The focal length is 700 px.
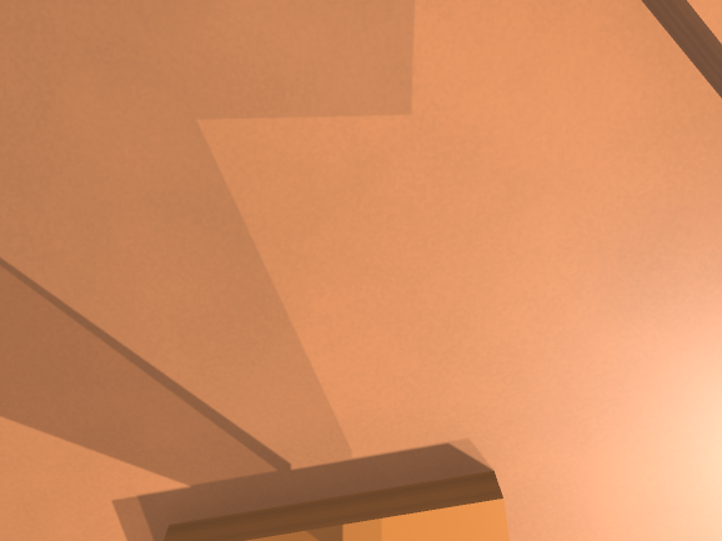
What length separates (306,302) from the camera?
0.118 m

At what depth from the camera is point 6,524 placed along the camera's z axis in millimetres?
132

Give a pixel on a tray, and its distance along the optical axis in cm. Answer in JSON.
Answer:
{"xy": [330, 270], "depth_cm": 11.6}

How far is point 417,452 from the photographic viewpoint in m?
0.129

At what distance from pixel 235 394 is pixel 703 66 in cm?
9.1

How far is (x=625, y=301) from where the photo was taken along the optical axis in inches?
4.72

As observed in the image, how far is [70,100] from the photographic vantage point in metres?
0.106

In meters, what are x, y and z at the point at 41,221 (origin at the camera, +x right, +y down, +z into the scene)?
(-0.052, -0.008, 0.112)

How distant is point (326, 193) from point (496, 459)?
0.195 feet

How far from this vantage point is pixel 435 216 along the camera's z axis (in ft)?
0.373

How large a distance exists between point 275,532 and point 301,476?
11 millimetres

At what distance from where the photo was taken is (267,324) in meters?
0.119

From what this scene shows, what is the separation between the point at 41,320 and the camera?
11.8 centimetres

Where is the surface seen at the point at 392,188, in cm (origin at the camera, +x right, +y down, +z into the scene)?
(0.5, -1.3, 11.2)
